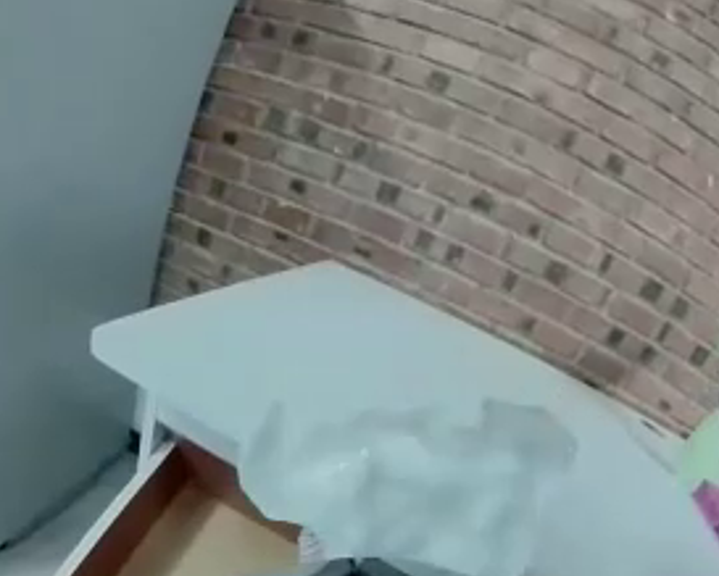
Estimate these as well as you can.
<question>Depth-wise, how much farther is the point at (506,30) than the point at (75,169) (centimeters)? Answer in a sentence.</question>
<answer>Taking the point at (75,169) as the reference, the point at (506,30) is farther away by 14.4 cm.</answer>
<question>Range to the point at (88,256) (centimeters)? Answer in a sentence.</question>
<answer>Seen from the camera, the point at (88,256) lies at a depth of 68.6 cm.</answer>
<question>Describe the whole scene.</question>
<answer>A white piece of furniture with a flat top stands against a brick wall, with a plain grey surface to the left. A drawer below the top is pulled open, and a crumpled, pale, translucent sheet of material is in front of the top. Part of a light green and pink object shows at the right edge.</answer>
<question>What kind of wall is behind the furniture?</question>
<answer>It is a brick wall with reddish-brown bricks and scattered darker spots.</answer>
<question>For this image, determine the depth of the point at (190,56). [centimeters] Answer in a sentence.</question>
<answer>The range from the camera to the point at (190,56) is 72.3 cm.</answer>
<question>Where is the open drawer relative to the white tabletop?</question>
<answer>Under the tabletop</answer>
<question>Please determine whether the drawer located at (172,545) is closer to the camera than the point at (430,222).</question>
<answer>yes</answer>
